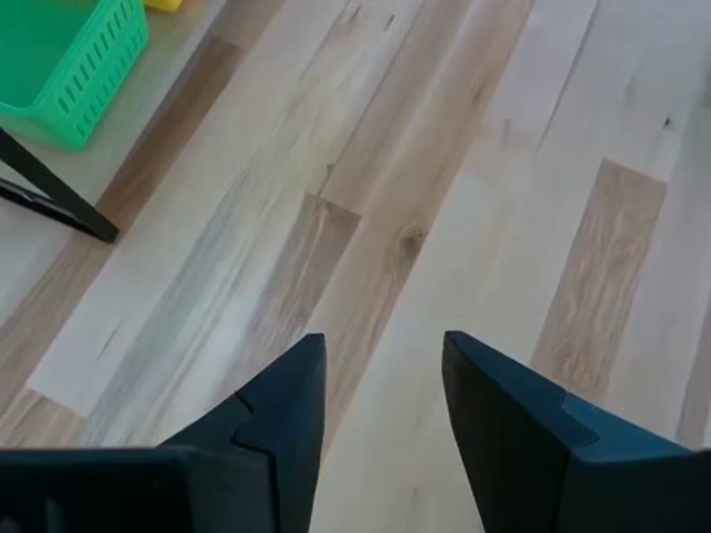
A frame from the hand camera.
**In gripper-forward terms, how far away is the green basket seen at (36, 57) from the tips (cm)? Answer in a sentence.**
Projected onto the approach axis, the distance from the fingertips to the green basket seen at (36, 57) comes to 24.6 cm.

**Along the gripper frame's vertical axis, how far is the green basket seen at (36, 57) from where the gripper points (cm)? Answer in a sentence.**
In the gripper frame, the vertical correction needed to align with the green basket seen at (36, 57) is 8.2 cm up.

**How far must the arm move sideways so the gripper is aligned with the green basket seen at (36, 57) (cm)? Answer in a sentence.**
Seen from the wrist camera, the green basket seen at (36, 57) is offset from the fingertips by 21.2 cm to the left.

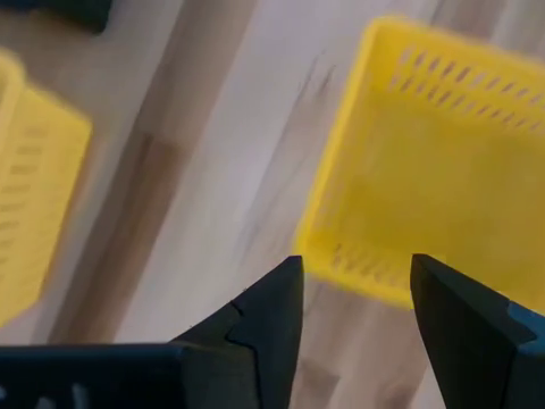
**In gripper-forward terms, how far away is the yellow basket seen at (502, 165) from the tips (cm)? Answer in a sentence.**
Projected onto the approach axis, the distance from the fingertips to the yellow basket seen at (502, 165) comes to 11.0 cm.

**Along the gripper frame's vertical axis, how far is the yellow basket seen at (502, 165) from where the gripper points (cm)? Answer in a sentence.**
In the gripper frame, the vertical correction needed to align with the yellow basket seen at (502, 165) is 0.7 cm up.

**How far must the arm move sideways so the gripper is aligned with the yellow basket seen at (502, 165) (cm)? Answer in a sentence.**
Seen from the wrist camera, the yellow basket seen at (502, 165) is offset from the fingertips by 9.3 cm to the right.

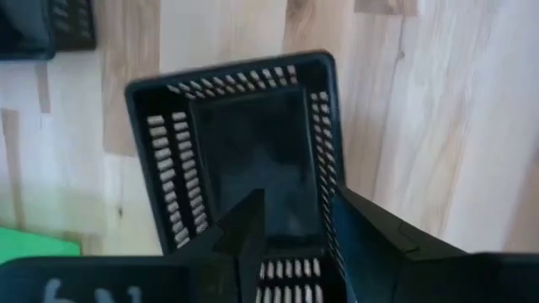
**In gripper-forward terms, how far away is the black basket seen at (234, 122) from the tips (cm)? Answer in a sentence.**
Projected onto the approach axis, the distance from the fingertips to the black basket seen at (234, 122) comes to 9.6 cm.

**Along the gripper frame's vertical axis, how far is the black basket seen at (234, 122) from where the gripper points (cm)? Answer in a sentence.**
In the gripper frame, the vertical correction needed to align with the black basket seen at (234, 122) is 0.8 cm up.

**How far must the arm move sideways so the gripper is aligned with the black basket seen at (234, 122) (cm)? Answer in a sentence.**
Seen from the wrist camera, the black basket seen at (234, 122) is offset from the fingertips by 3.9 cm to the left.

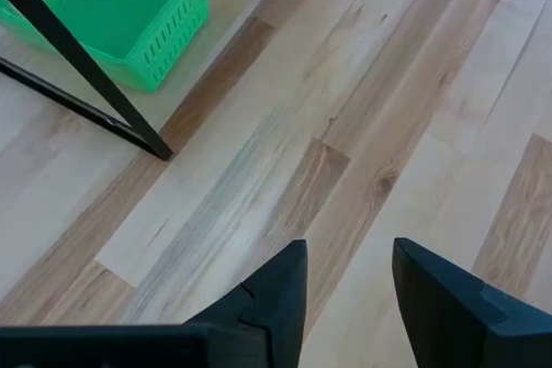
**In gripper-forward terms, how far away is the green basket seen at (116, 18) from the tips (cm)? Answer in a sentence.**
Projected onto the approach axis, the distance from the fingertips to the green basket seen at (116, 18) comes to 25.7 cm.

**Along the gripper frame's vertical axis, how far is the green basket seen at (116, 18) from where the gripper points (cm)? Answer in a sentence.**
In the gripper frame, the vertical correction needed to align with the green basket seen at (116, 18) is 9.6 cm up.

**How far must the arm move sideways so the gripper is aligned with the green basket seen at (116, 18) (cm)? Answer in a sentence.**
Seen from the wrist camera, the green basket seen at (116, 18) is offset from the fingertips by 19.2 cm to the left.

